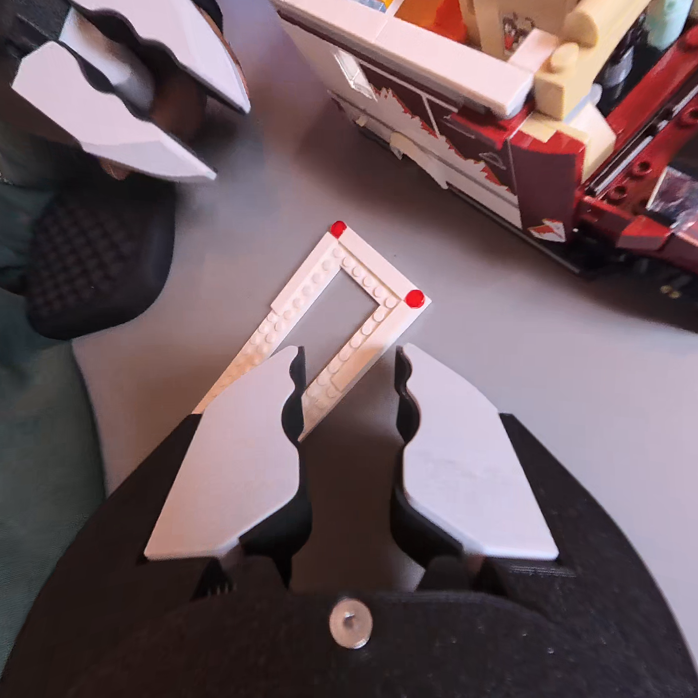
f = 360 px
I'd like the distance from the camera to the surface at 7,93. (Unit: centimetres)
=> ~16.2 cm
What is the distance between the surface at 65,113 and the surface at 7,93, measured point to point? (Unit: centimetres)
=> ~3.2 cm
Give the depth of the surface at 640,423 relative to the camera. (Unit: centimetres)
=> ~11.3 cm
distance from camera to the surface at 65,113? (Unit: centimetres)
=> ~15.6 cm
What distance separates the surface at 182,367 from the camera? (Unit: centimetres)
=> ~22.8 cm
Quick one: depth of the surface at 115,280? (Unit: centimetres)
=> ~24.6 cm
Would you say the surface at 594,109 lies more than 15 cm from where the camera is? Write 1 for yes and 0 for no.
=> 0
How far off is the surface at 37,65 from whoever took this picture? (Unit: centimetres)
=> ~15.8 cm
